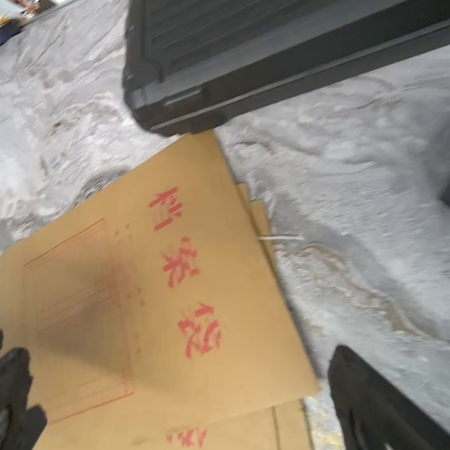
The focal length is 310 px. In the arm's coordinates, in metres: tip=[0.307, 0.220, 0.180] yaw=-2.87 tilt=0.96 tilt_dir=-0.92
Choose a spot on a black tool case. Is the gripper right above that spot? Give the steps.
Black tool case: pixel (263, 15)
Where the gripper would land: (289, 345)
Error right in the image ≈ 0.023 m (measured parallel to the ground, though from here the point appears left of the landing spot)
Error up in the image ≈ 0.228 m
Image right, in the arm's axes = (cos(yaw), sin(yaw)) = (cos(-2.87), sin(-2.87)) = (-0.963, -0.268)
Image up, in the arm's axes = (-sin(yaw), cos(yaw)) = (0.268, -0.963)
Move = error right × image right + error up × image up = 0.023 × (-0.963, -0.268) + 0.228 × (0.268, -0.963) = (0.039, -0.226) m
Goal = tip + move = (0.307, 0.220) + (0.039, -0.226) = (0.346, -0.006) m
Distance to move = √(0.039² + (-0.226)²) = 0.229 m
Lined up (within 0.02 m)? 0.229 ≥ 0.02, so no
